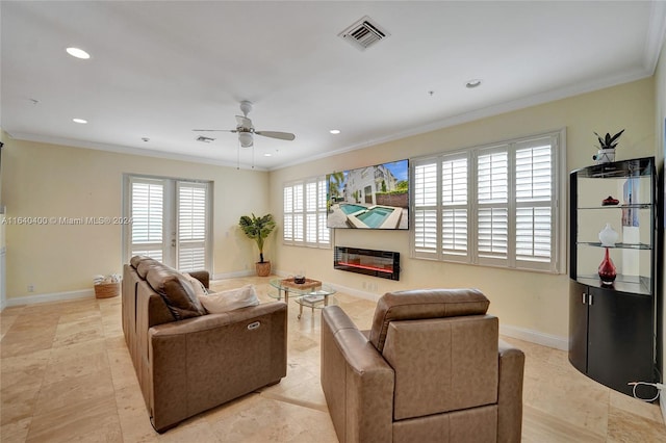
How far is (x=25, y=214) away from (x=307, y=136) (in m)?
4.65

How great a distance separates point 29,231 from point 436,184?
6392 mm

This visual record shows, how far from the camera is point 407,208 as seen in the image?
456cm

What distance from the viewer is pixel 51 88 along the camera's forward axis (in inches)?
126

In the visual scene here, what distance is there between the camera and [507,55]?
2566mm

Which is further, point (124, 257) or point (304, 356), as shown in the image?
point (124, 257)

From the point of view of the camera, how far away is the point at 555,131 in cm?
324

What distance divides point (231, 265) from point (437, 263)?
15.8ft

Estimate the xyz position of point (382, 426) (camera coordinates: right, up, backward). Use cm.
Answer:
(24, -100, -146)

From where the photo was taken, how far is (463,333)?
154 centimetres

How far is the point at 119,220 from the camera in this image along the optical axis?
220 inches

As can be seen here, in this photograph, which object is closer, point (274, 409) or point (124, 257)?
point (274, 409)

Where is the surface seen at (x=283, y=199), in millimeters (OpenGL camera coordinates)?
(-1189, 538, -7223)

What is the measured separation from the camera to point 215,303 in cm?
227

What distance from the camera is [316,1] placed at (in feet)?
6.38

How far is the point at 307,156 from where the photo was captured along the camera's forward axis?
638cm

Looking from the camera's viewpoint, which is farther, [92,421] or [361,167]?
[361,167]

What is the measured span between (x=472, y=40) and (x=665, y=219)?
1890 mm

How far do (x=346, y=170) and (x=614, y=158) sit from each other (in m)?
3.75

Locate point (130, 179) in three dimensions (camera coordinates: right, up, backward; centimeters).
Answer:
(-390, 81, -579)

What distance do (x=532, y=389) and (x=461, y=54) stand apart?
2.85 metres

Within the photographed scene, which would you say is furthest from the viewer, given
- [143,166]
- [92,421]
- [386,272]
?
[143,166]

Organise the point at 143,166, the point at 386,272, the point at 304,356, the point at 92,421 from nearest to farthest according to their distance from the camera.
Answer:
the point at 92,421, the point at 304,356, the point at 386,272, the point at 143,166
